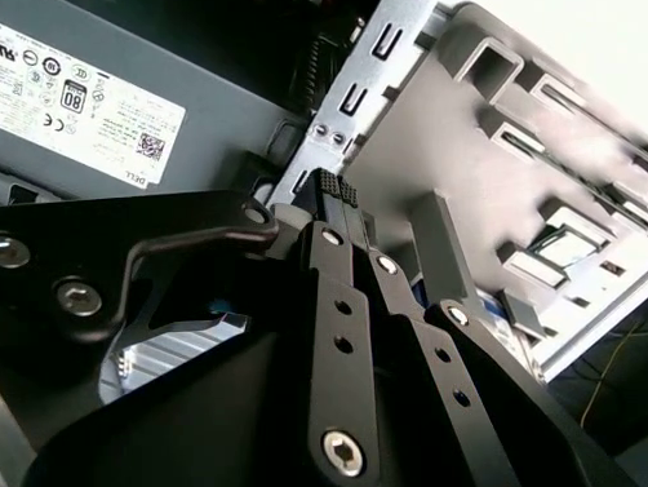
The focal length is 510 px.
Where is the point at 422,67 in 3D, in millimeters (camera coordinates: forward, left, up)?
(337, -64, 115)

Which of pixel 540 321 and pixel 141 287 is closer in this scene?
pixel 141 287

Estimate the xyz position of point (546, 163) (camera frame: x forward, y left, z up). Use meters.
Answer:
(0.365, -0.156, 0.056)

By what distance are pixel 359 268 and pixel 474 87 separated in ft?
0.805

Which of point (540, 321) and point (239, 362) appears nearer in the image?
point (239, 362)

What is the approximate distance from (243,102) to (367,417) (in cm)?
14.9

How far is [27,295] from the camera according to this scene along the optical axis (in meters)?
0.067

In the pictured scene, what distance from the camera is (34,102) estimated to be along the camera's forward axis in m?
0.194

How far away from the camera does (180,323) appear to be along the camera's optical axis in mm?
103

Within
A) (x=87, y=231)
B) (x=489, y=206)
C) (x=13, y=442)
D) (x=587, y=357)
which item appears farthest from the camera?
(x=587, y=357)

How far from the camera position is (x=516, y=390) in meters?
0.104

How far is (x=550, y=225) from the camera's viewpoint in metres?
0.400

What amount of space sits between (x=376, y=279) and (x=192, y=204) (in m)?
0.045

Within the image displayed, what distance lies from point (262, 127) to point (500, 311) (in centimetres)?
29.2

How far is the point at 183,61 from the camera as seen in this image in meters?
0.186

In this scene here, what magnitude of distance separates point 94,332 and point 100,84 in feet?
0.503

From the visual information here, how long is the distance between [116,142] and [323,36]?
16.0 cm

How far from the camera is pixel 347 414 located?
72 mm

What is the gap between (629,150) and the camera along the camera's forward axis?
1.203 feet

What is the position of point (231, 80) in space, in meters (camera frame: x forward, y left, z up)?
(0.191, 0.035, 0.062)

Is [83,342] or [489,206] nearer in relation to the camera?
[83,342]

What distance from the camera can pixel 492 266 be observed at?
0.423 m

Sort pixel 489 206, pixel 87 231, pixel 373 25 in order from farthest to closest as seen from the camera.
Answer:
pixel 489 206 → pixel 373 25 → pixel 87 231
